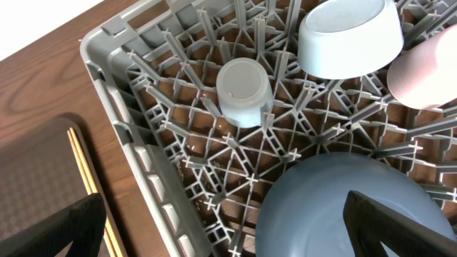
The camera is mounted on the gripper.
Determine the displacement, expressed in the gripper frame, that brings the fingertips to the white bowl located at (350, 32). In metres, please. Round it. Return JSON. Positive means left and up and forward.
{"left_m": -0.12, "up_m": 0.06, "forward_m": 0.18}
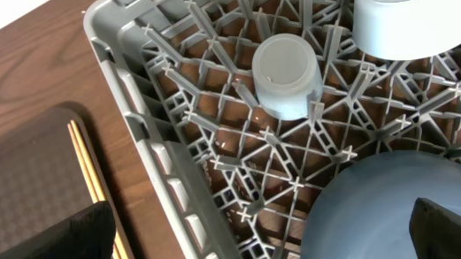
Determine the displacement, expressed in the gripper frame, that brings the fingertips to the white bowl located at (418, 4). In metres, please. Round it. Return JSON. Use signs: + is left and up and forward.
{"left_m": -0.12, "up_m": 0.06, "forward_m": 0.18}
